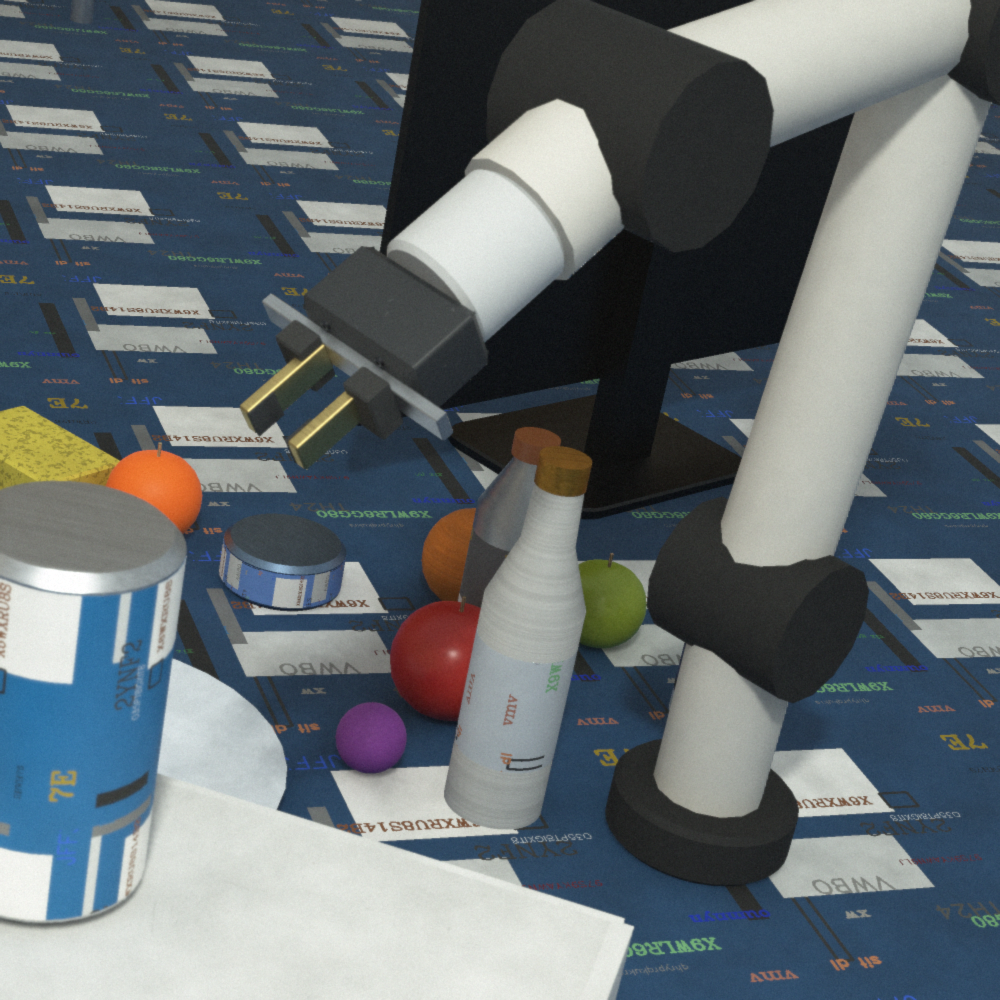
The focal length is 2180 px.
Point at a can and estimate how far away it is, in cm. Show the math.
Position in the image: (282, 562)
Edge pixels: (222, 552), (343, 572)
Apparent size = sqrt((343 - 222)^2 + (572 - 552)^2) = 123 px
Physical size: about 8.3 cm
Depth = focal length * physical size / apparent size = 2180 * 8.3 / 123 = 147.1 cm
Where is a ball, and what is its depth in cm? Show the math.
Position in the image: (371, 737)
Edge pixels: (346, 763), (396, 713)
Apparent size = sqrt((396 - 346)^2 + (763 - 713)^2) = 71 px
Physical size: about 4.2 cm
Depth = focal length * physical size / apparent size = 2180 * 4.2 / 71 = 129.0 cm
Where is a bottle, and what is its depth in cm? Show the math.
Position in the image: (523, 657)
Edge pixels: (487, 827), (567, 447)
Apparent size = sqrt((567 - 487)^2 + (827 - 447)^2) = 388 px
Physical size: about 23.6 cm
Depth = focal length * physical size / apparent size = 2180 * 23.6 / 388 = 132.6 cm
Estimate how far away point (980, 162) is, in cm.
294.0
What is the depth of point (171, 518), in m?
1.50
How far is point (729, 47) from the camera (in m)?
0.97
